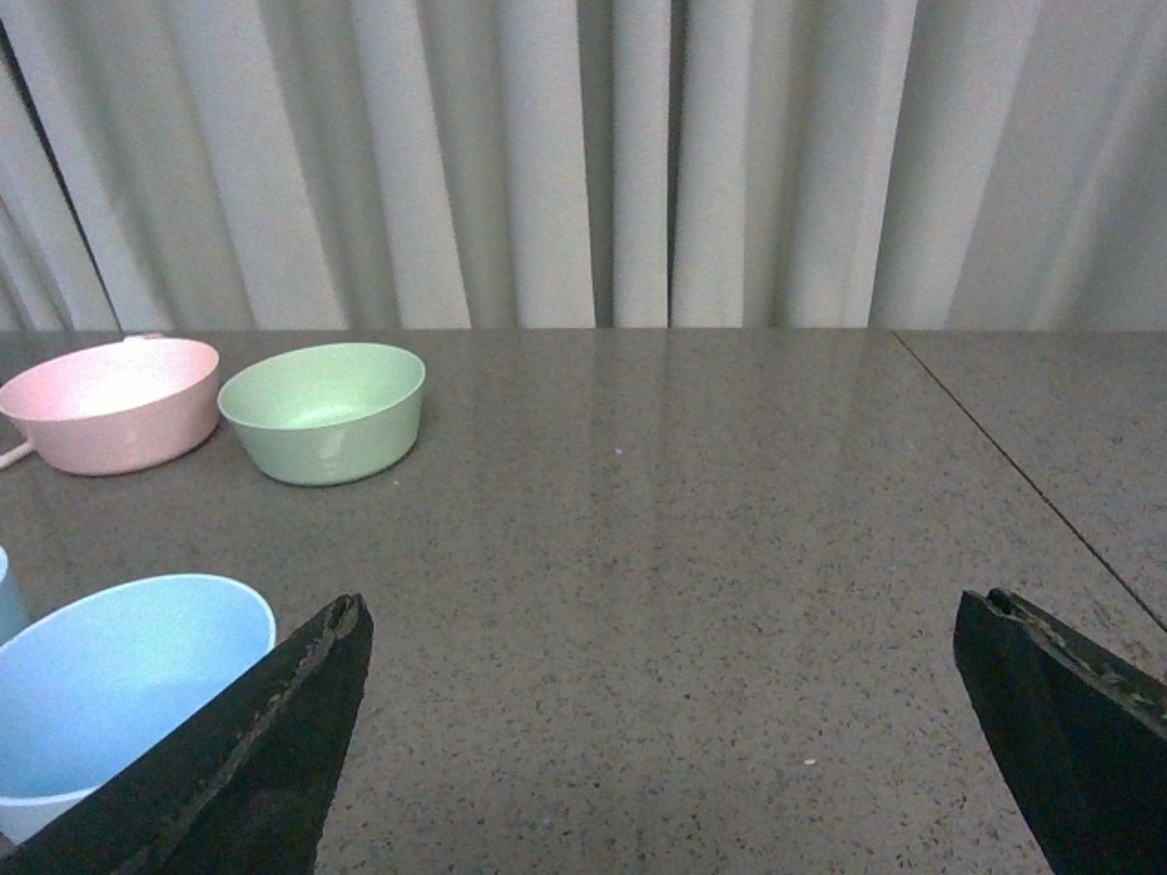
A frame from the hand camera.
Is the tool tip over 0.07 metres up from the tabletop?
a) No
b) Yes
b)

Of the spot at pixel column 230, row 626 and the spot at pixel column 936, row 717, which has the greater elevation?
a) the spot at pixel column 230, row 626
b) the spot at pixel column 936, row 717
a)

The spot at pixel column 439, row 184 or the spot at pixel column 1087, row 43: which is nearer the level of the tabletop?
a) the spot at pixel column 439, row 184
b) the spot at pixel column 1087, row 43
a)

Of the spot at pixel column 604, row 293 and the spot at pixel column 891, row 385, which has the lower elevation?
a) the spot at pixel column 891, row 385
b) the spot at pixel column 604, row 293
a)

